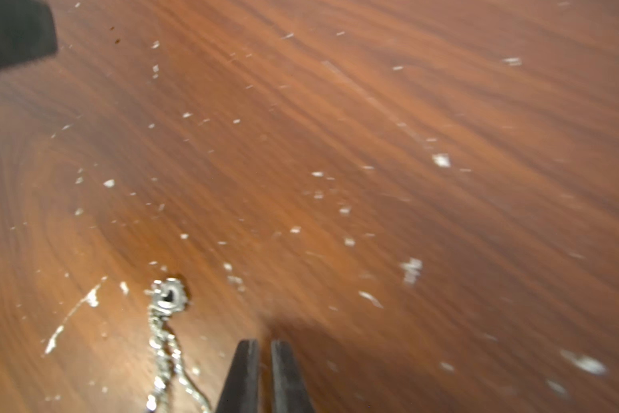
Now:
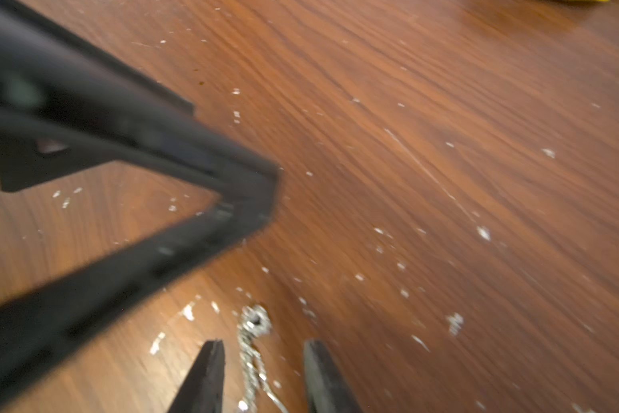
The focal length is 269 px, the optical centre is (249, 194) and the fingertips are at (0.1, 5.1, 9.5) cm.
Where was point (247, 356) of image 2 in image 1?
[159, 341]
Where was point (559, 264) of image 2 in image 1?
[534, 184]
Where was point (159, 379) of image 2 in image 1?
[54, 386]
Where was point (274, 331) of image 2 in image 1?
[193, 307]
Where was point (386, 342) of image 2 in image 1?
[328, 303]
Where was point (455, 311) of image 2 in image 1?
[411, 256]
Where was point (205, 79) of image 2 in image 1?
[121, 37]
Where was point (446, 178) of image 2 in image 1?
[395, 105]
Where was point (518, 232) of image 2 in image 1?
[483, 154]
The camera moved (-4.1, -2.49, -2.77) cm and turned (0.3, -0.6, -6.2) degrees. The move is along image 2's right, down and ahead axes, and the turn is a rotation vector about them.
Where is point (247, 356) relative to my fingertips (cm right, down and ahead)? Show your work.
In image 1: (159, 341)
Lens distortion: small
Without the rotation = (159, 341) rotated by (-0.3, 0.6, 6.2) degrees = (146, 332)
Shift in x = 146 - 247 = -101 px
Pixels from centre = 146 - 249 = -103 px
Depth = (focal length * move right - pixels from centre * move ahead) / shift = (269 * (-4.1) - (-103) * (-2.77)) / (-101) = (-1102.9 - 285.31) / (-101) = -1388.21 / (-101) = 13.7 cm
Right of the camera ≈ -0.1 cm
Down from the camera ≈ 7.7 cm
Offset = (right, down, depth) - fingertips = (-0.1, 7.7, 13.7) - (0.1, 5.1, 9.5) = (-0.2, 2.6, 4.2) cm
Between the fingers? no
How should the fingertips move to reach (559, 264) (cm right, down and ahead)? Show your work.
In image 1: (534, 184)
Lens distortion: small, but non-square pixels can throw off triangulation
Estimated depth ≈ 14.3 cm
Right of the camera ≈ 16.5 cm
Down from the camera ≈ 3.5 cm
Offset = (right, down, depth) - fingertips = (16.5, 3.5, 14.3) - (0.1, 5.1, 9.5) = (16.4, -1.6, 4.8) cm
Between the fingers? no
